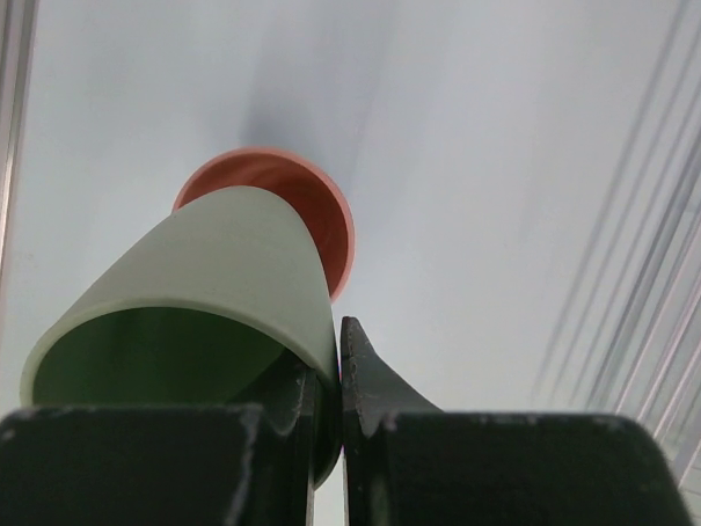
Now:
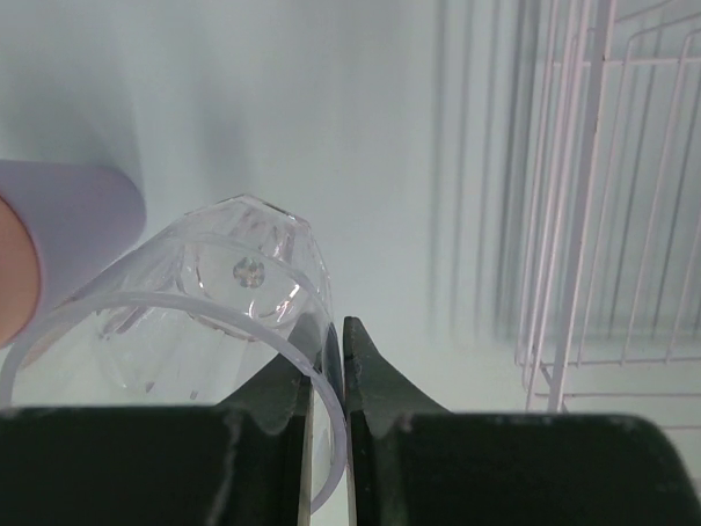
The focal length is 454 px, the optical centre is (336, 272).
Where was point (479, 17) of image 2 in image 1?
[654, 168]
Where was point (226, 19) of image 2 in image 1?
[468, 108]
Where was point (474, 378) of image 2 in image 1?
hidden
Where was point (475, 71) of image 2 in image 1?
[639, 204]
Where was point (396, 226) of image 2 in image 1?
[538, 302]
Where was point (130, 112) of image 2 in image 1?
[364, 150]
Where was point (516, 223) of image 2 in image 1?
[631, 327]
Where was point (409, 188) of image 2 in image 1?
[559, 276]
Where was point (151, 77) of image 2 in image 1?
[392, 130]
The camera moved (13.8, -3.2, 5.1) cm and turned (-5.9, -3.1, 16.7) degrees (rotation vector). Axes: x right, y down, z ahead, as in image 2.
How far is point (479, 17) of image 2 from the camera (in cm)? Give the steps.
Same point in image 1: (654, 168)
Lens distortion: small
Corrected for the turn = (654, 168) rotated by (5.9, 3.1, -16.7) degrees = (651, 13)
Disparity in x = 651 - 479 = 172 px
Pixels from centre = 651 - 336 = 315 px
Depth = (focal length * move right - pixels from centre * move ahead) / disparity = (454 * 13.8 - 315 * 5.1) / 172 = (6265.2 - 1606.5) / 172 = 4658.7 / 172 = 27.1 cm
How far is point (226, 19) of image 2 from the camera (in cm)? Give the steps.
Same point in image 1: (468, 108)
Lens distortion: small
Corrected for the turn = (468, 108) rotated by (5.9, 3.1, -16.7) degrees = (438, 13)
Disparity in x = 438 - 226 = 212 px
Pixels from centre = 438 - 336 = 102 px
Depth = (focal length * move right - pixels from centre * move ahead) / disparity = (454 * 13.8 - 102 * 5.1) / 212 = (6265.2 - 520.2) / 212 = 5745 / 212 = 27.1 cm
